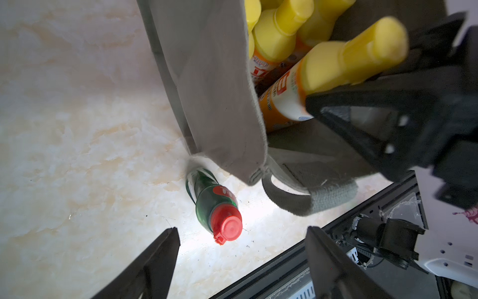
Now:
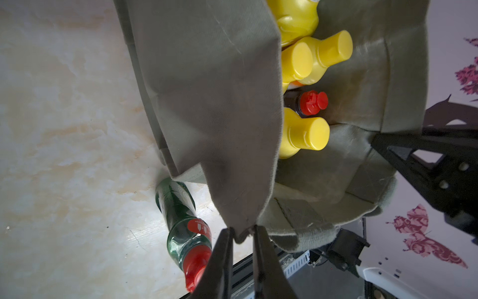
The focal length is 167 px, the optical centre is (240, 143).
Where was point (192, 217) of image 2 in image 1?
[217, 185]
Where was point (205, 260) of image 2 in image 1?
[230, 213]
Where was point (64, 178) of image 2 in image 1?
[110, 170]
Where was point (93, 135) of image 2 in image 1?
[131, 133]
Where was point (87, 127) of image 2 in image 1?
[126, 126]
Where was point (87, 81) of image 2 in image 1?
[124, 87]
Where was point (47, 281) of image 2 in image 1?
[100, 264]
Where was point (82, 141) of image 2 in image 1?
[123, 138]
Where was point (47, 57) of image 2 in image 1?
[95, 72]
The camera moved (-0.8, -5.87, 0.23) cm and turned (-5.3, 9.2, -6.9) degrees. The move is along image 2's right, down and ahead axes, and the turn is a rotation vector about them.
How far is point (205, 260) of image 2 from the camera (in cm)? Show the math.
Match in image 1: (230, 213)
Lens distortion: small, but non-square pixels can throw off triangulation
Estimated depth ~ 15.6 cm
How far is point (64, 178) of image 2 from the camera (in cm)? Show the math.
Match in image 1: (110, 170)
Lens distortion: small
Without the rotation = (110, 170) rotated by (5.3, -9.2, 6.9) degrees = (60, 137)
Shift in y = 137 - 178 = -41 px
Pixels from centre = 137 - 143 = -6 px
Depth = (focal length * move down - pixels from centre * move ahead) / shift = (167 * (-5.87) - (-6) * 0.23) / (-41) = (-980.29 - (-1.38)) / (-41) = -978.91 / (-41) = 23.9 cm
